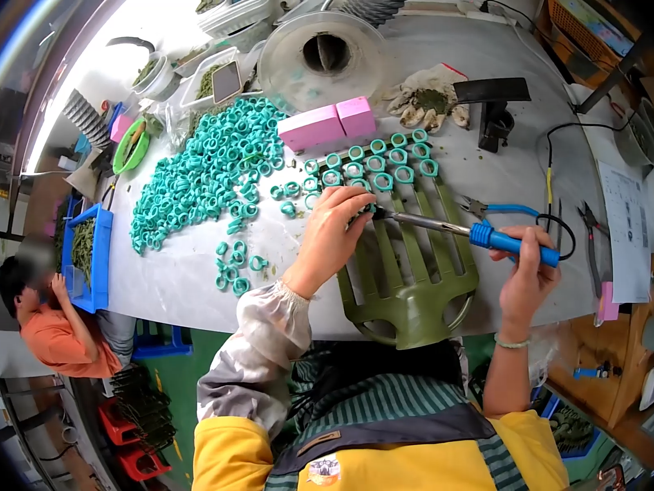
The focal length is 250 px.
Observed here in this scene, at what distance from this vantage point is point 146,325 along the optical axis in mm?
1366

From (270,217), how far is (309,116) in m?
0.198

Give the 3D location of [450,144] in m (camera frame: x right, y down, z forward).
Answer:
(0.220, -0.184, 0.388)

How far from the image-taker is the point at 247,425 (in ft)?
0.742

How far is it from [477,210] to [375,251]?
0.183 metres

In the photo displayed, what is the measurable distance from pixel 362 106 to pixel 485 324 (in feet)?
1.322

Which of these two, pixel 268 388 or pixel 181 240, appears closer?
pixel 268 388

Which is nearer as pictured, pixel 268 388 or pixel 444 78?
pixel 268 388

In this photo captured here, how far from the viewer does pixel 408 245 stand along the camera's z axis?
0.351 metres

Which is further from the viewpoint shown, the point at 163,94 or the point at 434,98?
the point at 163,94

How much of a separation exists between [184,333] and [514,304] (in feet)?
5.460

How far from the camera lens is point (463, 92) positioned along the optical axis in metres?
0.334

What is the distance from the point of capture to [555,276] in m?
0.187

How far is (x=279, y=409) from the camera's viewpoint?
287mm

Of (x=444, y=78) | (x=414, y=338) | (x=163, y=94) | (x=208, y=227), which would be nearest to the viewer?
(x=414, y=338)

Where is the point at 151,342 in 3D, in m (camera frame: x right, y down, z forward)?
(-1.269, 0.672, 1.381)

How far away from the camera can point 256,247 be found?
1.513 ft

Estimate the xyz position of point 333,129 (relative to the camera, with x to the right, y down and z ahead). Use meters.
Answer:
(0.011, -0.206, 0.413)

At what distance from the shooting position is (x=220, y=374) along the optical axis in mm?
276

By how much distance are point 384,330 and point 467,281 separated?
5.83 inches

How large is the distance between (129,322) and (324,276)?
3.483ft

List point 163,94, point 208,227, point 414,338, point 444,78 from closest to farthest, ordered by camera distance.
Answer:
1. point 414,338
2. point 444,78
3. point 208,227
4. point 163,94

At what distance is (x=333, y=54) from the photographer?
487 mm
